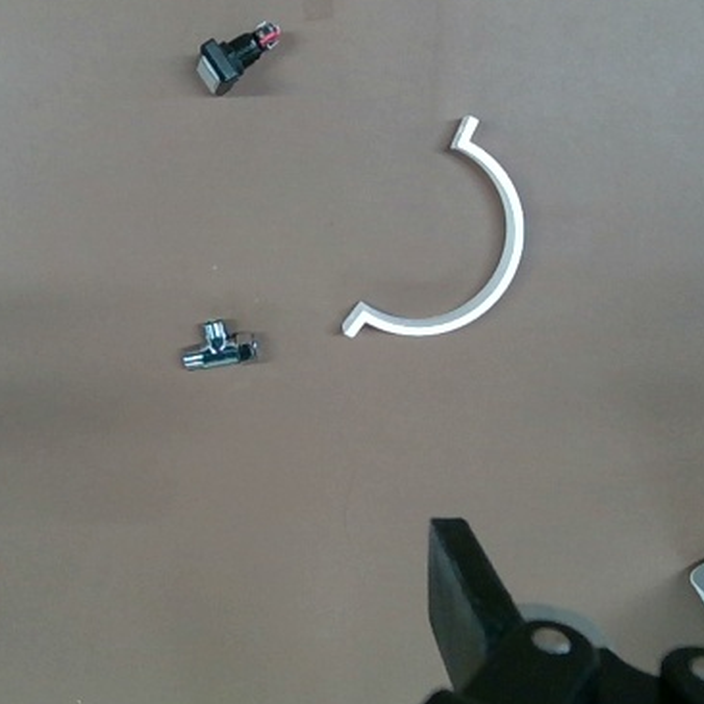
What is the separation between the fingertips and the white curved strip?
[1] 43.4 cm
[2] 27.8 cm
1

